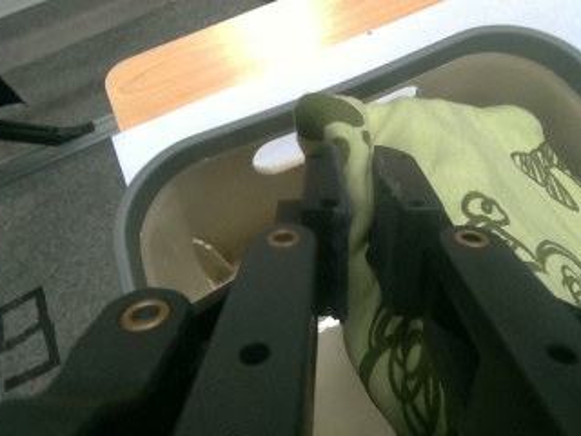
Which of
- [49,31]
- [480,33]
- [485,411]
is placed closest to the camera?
[485,411]

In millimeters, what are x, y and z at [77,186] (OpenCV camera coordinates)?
(-583, -88, 1141)

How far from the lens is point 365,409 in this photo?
0.18 meters

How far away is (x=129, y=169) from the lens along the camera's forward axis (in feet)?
0.88

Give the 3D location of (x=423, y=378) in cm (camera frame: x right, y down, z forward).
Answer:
(3.1, 3.7, 8.8)

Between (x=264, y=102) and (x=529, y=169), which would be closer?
(x=529, y=169)

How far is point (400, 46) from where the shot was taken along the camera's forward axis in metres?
0.28

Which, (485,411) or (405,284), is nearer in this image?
(485,411)

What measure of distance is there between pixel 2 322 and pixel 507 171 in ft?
3.84

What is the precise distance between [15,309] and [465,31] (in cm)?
115.2

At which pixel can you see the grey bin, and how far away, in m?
(527, 44), 0.158 m

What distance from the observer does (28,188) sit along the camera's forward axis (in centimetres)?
116.2

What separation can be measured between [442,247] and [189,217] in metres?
0.13

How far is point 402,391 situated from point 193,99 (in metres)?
0.28

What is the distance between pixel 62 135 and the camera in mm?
1194

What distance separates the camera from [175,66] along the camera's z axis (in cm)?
33.9

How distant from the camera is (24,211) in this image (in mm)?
1126

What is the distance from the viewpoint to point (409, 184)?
0.10m
